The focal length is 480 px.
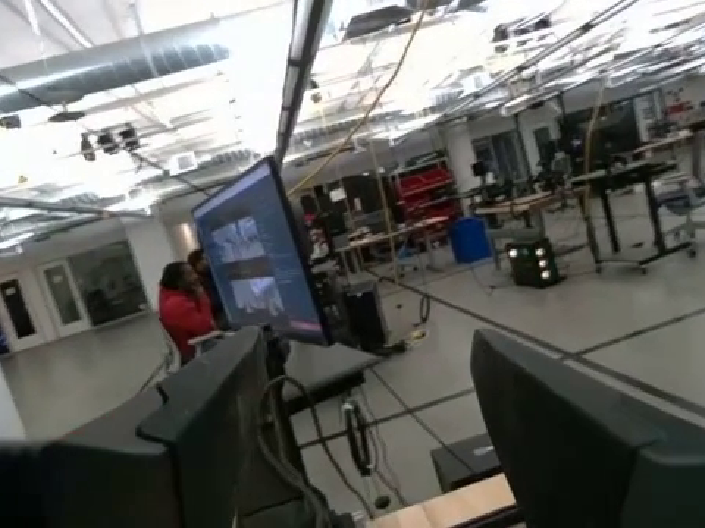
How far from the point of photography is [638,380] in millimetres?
2729

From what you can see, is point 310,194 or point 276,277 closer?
point 276,277

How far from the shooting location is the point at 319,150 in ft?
17.512

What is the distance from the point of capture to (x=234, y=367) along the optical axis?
0.270 ft

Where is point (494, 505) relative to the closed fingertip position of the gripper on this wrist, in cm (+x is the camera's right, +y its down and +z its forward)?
(22.8, 37.8, 68.4)

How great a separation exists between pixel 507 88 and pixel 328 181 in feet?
7.231

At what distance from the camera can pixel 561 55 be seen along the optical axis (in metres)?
5.224

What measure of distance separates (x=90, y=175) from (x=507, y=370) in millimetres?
5462

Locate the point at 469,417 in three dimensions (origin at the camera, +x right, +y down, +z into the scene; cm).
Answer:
(67.1, 88.8, 279.7)

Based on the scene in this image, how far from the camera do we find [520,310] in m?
4.357

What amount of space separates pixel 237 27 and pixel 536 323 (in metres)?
3.170

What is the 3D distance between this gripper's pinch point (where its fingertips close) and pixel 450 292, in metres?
5.427

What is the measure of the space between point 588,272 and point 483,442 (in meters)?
3.403

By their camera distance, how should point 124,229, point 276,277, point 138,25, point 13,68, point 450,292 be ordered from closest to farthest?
point 276,277 → point 13,68 → point 138,25 → point 124,229 → point 450,292

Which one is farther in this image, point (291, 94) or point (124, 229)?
point (124, 229)

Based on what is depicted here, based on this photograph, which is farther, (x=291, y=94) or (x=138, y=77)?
(x=291, y=94)

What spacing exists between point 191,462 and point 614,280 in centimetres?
500.2

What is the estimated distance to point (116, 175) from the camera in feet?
15.720

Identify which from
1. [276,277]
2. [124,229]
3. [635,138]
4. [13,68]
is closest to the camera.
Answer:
[276,277]

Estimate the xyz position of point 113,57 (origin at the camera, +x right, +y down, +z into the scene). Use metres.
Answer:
(-1.574, -1.361, 3.042)

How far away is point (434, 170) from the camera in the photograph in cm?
557.5

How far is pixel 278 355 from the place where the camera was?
0.571 metres

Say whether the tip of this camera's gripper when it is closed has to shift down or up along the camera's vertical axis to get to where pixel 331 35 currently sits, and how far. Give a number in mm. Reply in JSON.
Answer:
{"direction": "up", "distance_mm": 1702}

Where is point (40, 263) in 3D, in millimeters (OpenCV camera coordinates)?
(-3250, -8, 4754)

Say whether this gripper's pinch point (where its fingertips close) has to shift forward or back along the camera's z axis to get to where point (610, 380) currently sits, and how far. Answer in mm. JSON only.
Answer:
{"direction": "forward", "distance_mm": 2702}

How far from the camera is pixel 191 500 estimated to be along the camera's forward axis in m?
0.064

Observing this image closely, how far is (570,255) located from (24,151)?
5542 millimetres
